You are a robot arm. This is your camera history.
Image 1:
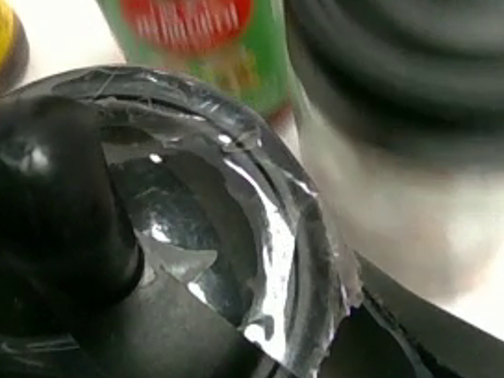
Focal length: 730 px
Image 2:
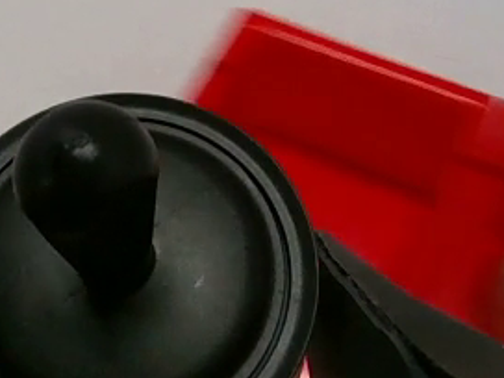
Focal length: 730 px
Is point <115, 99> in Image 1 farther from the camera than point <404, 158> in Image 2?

No.

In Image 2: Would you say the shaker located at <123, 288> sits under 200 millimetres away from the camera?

Yes.

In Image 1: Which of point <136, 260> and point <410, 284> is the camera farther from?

point <410, 284>

